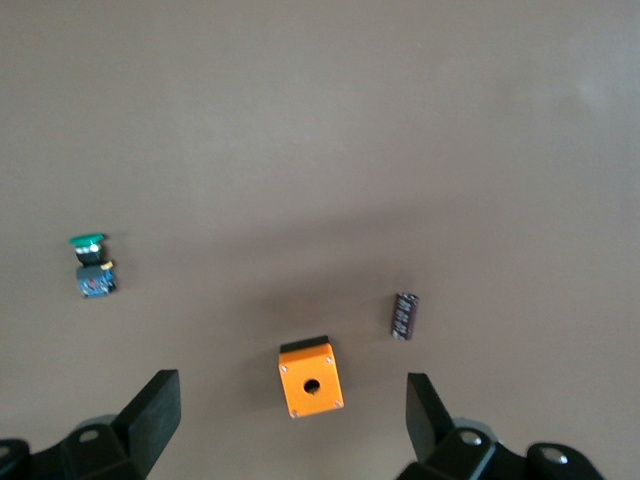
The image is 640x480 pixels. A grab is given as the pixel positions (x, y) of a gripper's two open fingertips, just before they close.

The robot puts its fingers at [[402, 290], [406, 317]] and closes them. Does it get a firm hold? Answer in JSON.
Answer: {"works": false, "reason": "finger_hits_object"}

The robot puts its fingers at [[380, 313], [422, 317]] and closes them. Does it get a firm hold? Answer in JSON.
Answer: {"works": true}

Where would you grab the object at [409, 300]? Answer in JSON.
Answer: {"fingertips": [[387, 311], [417, 316]]}

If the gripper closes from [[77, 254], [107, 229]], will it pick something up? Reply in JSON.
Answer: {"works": true}

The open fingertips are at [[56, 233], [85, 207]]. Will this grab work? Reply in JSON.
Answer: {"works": false, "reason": "misses"}

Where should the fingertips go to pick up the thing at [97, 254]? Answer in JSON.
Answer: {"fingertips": [[76, 265], [121, 261]]}

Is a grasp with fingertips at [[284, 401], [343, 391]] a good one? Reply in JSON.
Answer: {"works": true}

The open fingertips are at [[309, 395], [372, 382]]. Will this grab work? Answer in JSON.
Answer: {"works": false, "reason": "finger_hits_object"}

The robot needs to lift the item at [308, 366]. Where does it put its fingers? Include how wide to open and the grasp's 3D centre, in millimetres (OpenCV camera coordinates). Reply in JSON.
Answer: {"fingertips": [[278, 382], [342, 367]], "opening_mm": 90, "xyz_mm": [-17, 184, 534]}

